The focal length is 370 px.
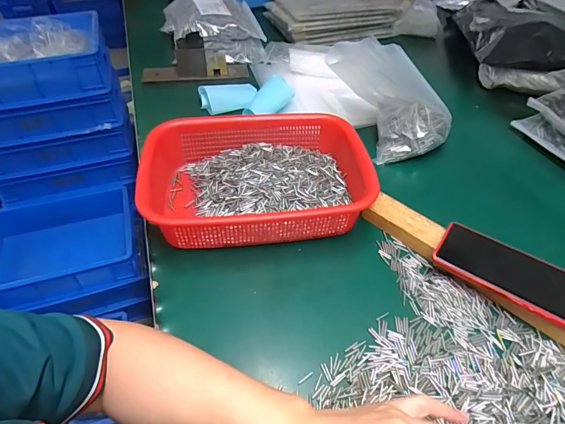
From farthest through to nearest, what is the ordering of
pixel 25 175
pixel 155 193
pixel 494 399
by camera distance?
1. pixel 25 175
2. pixel 155 193
3. pixel 494 399

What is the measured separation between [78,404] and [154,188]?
0.275 m

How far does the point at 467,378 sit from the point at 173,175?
17.36 inches

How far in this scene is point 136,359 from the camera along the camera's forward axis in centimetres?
31.5

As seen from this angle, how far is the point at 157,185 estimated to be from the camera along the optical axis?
501mm

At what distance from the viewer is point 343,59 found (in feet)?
1.832

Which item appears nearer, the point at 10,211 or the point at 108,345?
the point at 108,345

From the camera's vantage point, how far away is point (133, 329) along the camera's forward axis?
34.2cm

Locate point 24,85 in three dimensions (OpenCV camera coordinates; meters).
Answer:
(-0.629, -0.309, 0.917)

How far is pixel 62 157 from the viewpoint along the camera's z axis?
1.066 m

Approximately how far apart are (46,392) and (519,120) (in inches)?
29.52

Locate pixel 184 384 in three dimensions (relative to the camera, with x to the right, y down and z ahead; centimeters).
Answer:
(-7.8, 13.9, 30.1)

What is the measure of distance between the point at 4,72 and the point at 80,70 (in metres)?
0.163

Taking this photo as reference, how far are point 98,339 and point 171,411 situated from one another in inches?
3.36

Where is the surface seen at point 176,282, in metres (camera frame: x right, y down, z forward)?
(-0.124, 0.082, 0.436)

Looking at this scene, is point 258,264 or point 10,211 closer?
point 258,264

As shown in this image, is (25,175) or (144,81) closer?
(144,81)

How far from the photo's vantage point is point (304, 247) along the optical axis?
1.568 feet

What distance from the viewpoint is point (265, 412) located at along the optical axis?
0.285 meters

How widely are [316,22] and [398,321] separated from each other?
0.732 meters

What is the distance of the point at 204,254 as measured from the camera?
0.467 m

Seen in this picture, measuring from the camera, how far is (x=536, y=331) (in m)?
0.398

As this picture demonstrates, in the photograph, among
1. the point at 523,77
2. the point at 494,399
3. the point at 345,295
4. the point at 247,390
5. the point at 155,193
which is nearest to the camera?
the point at 247,390
